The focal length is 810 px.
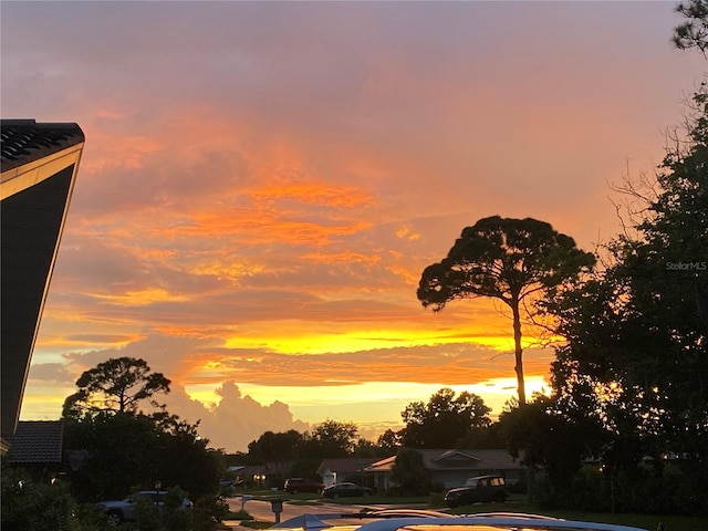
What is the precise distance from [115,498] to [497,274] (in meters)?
22.2

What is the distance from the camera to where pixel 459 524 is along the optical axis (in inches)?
115

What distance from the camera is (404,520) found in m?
2.91

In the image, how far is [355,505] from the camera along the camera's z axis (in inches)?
2101

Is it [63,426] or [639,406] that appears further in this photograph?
[63,426]

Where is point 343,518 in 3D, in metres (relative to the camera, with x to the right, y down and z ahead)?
(-0.05, 1.31, 4.18)

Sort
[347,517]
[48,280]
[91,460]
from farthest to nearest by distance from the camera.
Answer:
1. [91,460]
2. [48,280]
3. [347,517]

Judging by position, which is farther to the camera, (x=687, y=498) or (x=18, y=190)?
(x=687, y=498)

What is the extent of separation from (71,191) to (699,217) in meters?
17.8

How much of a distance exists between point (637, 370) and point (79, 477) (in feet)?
82.9

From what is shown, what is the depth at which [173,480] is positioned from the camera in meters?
34.8

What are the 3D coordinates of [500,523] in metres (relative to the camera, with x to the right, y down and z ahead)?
(0.54, 0.94, 2.95)

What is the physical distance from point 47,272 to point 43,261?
235mm

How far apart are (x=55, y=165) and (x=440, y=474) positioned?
225ft

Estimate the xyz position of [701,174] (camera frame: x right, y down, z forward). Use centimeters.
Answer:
(821, -215, 1903)

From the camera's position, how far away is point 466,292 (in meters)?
44.0

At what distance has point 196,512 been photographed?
25.6m

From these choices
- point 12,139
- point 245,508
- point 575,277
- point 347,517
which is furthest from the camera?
point 245,508

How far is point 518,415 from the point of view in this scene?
1323 inches

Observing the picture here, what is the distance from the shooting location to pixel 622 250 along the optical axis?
24.7 metres

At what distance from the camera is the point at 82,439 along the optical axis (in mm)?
37750

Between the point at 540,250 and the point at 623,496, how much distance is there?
523 inches

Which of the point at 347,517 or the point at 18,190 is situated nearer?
the point at 347,517
